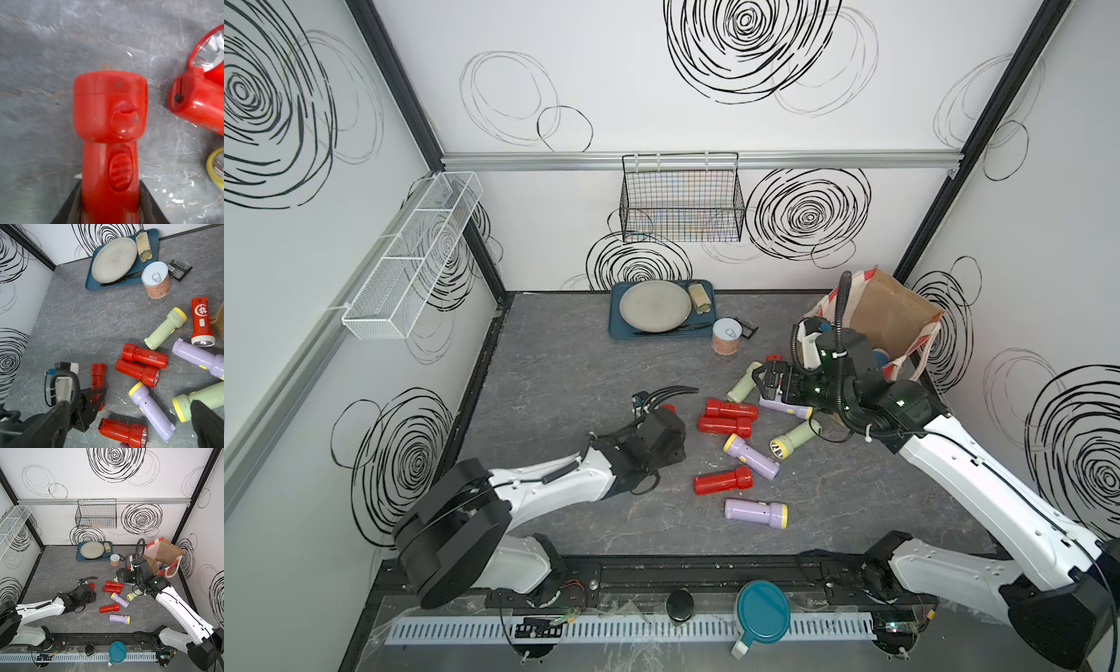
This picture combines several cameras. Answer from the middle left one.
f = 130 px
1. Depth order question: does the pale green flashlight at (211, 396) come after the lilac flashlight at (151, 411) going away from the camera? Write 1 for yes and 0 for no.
0
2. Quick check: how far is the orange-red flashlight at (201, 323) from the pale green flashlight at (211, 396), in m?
~0.147 meters
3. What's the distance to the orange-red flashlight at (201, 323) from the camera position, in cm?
~26.1 centimeters
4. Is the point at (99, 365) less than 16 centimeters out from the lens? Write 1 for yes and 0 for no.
0
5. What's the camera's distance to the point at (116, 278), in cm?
~46.2 centimeters
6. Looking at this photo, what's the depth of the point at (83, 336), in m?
~0.502 meters
